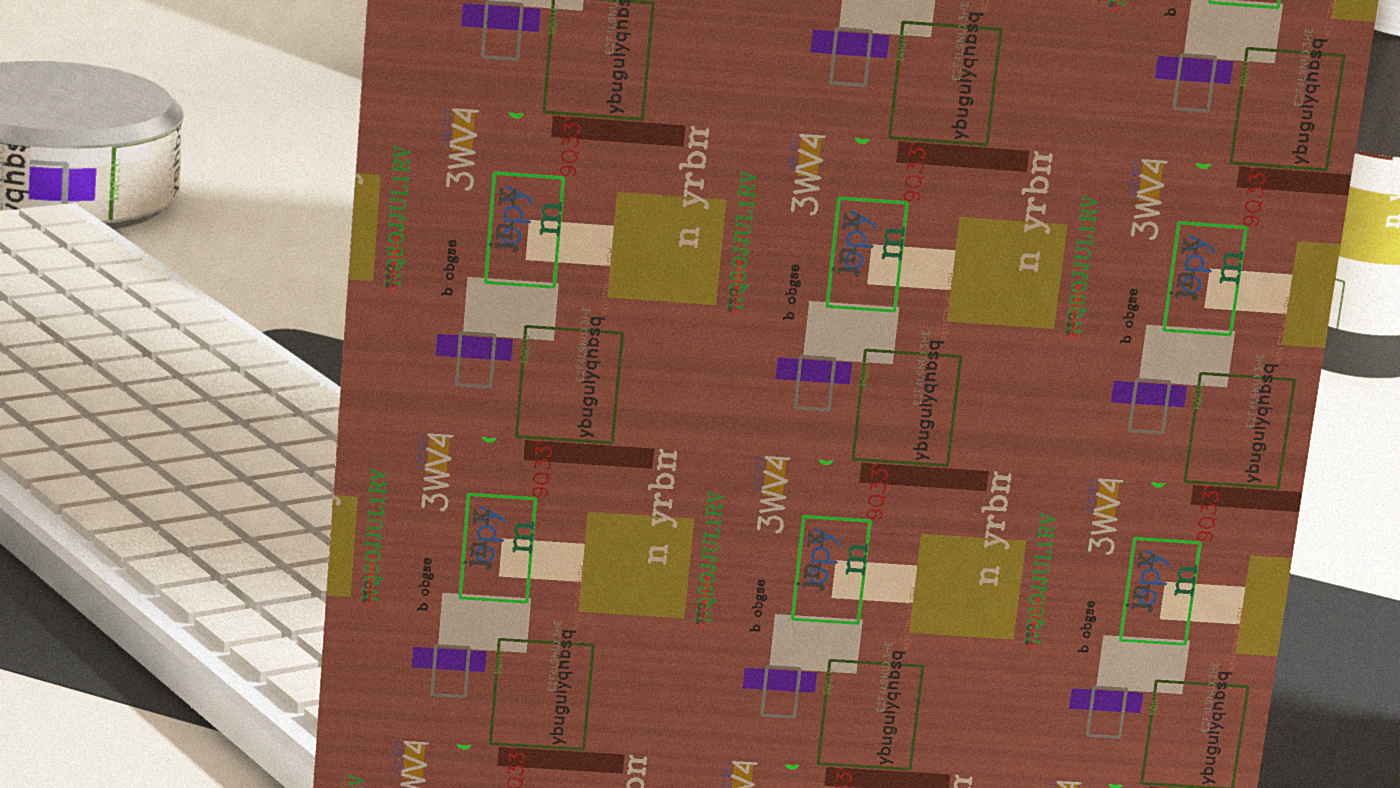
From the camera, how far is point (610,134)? 82.8 cm
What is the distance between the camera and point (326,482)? 117.1 cm
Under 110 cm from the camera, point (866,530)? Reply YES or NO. YES
